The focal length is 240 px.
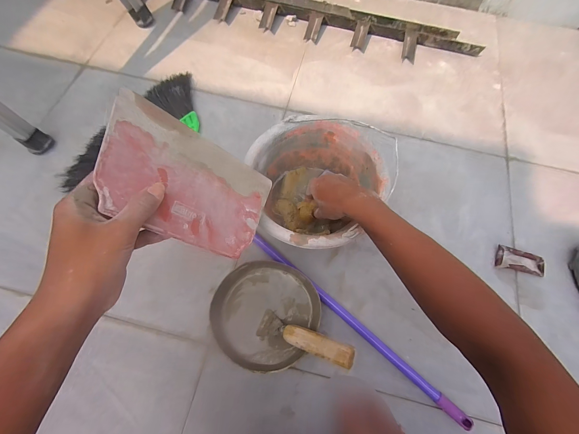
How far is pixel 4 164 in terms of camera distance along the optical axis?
1.870 feet

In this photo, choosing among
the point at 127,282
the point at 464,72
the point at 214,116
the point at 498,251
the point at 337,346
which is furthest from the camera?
the point at 464,72

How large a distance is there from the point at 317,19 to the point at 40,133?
83.0 centimetres

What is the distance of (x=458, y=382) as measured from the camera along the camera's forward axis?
0.456 metres

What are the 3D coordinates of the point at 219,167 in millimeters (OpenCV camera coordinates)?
(-94, -67, 329)

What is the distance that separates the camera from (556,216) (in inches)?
22.54

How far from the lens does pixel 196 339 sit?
471 mm

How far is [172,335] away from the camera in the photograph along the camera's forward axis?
0.466 m

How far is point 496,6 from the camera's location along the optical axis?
0.799 m

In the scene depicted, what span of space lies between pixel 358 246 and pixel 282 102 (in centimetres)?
44.4

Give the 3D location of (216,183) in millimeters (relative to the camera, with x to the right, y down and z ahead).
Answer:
(-94, -43, 314)

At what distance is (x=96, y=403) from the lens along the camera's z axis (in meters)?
0.421

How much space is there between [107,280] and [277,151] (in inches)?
14.28

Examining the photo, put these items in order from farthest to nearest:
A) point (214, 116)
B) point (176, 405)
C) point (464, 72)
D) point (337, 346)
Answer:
point (464, 72) > point (214, 116) > point (176, 405) > point (337, 346)

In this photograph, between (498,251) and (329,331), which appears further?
(498,251)

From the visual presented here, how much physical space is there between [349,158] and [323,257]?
0.215 meters

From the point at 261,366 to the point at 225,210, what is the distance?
273mm

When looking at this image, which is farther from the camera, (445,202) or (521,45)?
(521,45)

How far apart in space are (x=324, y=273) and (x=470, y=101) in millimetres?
653

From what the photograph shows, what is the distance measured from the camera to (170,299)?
485 mm

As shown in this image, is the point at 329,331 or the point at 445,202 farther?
the point at 445,202

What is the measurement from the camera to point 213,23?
0.786m

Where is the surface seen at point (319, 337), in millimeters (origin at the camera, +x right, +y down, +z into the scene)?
(48, 192, 387)
